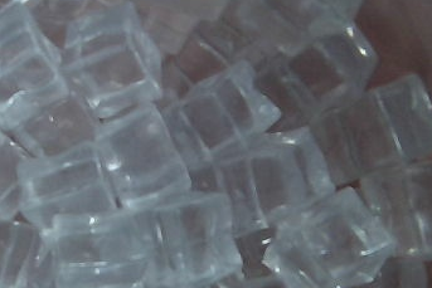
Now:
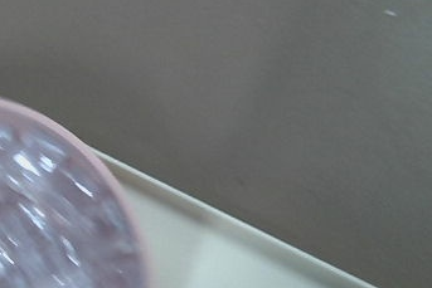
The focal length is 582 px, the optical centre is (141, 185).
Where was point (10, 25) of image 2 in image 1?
out of view
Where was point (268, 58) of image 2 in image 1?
out of view
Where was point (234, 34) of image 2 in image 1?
out of view
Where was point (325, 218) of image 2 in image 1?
out of view
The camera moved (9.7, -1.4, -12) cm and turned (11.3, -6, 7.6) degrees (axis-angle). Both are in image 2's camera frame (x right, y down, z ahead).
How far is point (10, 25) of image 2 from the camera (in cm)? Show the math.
Same point in image 1: out of view, so can't triangulate
Estimated depth ≈ 36.5 cm
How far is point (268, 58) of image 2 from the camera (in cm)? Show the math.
Same point in image 1: out of view, so can't triangulate
Estimated depth ≈ 32.7 cm
